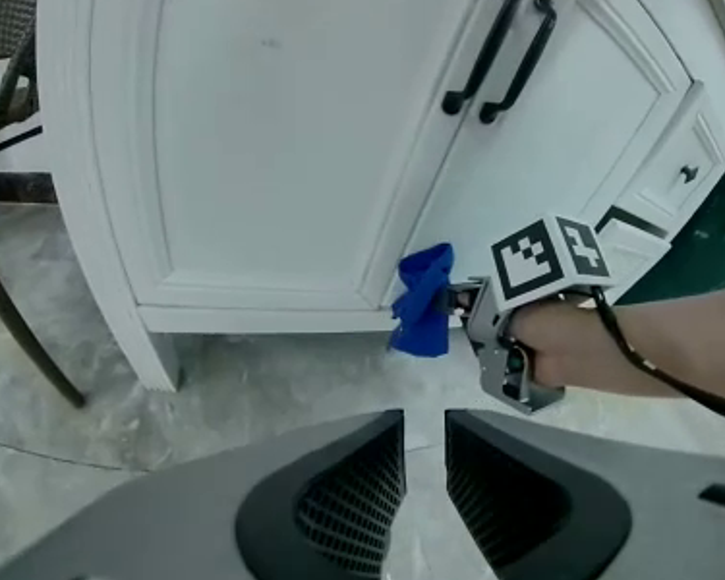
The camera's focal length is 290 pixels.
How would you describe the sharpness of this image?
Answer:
Slightly soft and blurry
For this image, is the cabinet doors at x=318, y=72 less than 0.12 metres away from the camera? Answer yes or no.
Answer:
no
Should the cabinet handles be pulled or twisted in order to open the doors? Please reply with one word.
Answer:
Pulled
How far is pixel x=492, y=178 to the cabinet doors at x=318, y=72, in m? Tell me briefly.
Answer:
Roughly 0.196 metres in a straight line.
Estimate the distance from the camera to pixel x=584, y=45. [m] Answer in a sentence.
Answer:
I'd estimate 0.165 metres.
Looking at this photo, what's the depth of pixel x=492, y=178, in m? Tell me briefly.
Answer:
Approximately 0.271 metres.
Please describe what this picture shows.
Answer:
A hand-held gripper with black-and-white markers holds a blue cloth against the lower part of a white cabinet, while the jaws of another gripper appear in the foreground.
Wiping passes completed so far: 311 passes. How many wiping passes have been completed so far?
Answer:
A total of 311 wiping passes have been completed so far.
